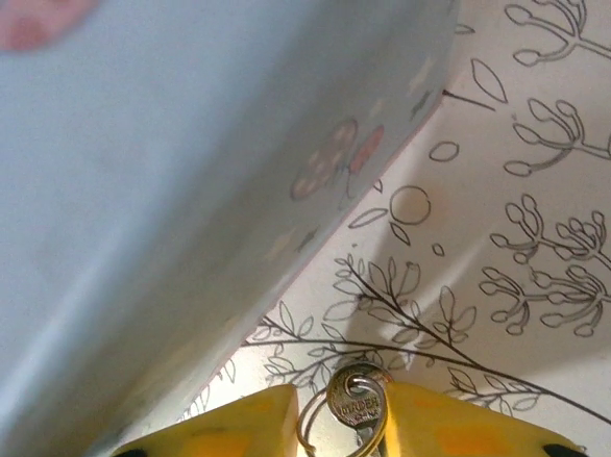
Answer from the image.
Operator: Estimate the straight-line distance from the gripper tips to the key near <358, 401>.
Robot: 0.006 meters
